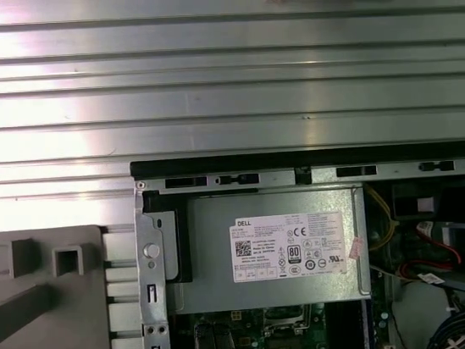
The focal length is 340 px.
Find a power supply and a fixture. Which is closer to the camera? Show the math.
Power supply: at (279, 247), depth ~ 22.5 cm
Fixture: at (17, 312), depth ~ 30.1 cm
Depths: 22.5 < 30.1
Answer: power supply
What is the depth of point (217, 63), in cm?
39.1
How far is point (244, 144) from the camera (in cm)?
38.8
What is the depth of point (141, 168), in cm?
21.1
